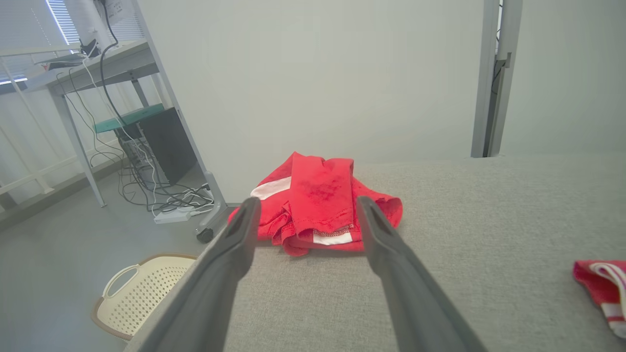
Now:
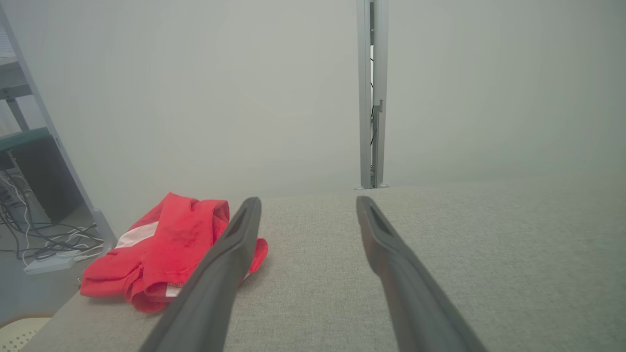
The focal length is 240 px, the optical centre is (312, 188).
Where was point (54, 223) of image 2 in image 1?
[172, 184]
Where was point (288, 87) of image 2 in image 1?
[394, 45]
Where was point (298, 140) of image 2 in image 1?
[400, 104]
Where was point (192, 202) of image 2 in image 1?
[322, 160]
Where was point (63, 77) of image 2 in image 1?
[184, 54]
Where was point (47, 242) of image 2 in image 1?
[168, 199]
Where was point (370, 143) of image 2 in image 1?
[489, 103]
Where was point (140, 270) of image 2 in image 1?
[286, 217]
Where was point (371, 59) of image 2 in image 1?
[500, 6]
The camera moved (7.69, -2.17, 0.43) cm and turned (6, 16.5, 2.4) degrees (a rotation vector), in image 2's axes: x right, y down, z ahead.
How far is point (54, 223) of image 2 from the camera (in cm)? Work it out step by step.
In image 1: (172, 184)
Lens distortion: too large to triangulate
Estimated depth ≈ 130.0 cm
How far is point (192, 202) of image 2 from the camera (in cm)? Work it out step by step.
In image 1: (322, 160)
Lens distortion: small
Without the rotation = (322, 160) rotated by (-6, -16.5, -2.4) degrees = (251, 186)
Disparity in x = 251 − 192 = 59 px
Pixels from centre = 251 − 312 = -61 px
Depth = (focal length × move right − pixels from centre × move ahead) ÷ disparity = (240 × 7.69 − (-61) × 0.43) ÷ 59 = (1845.6 − (-26.23)) ÷ 59 = 1871.83 ÷ 59 = 31.7 cm
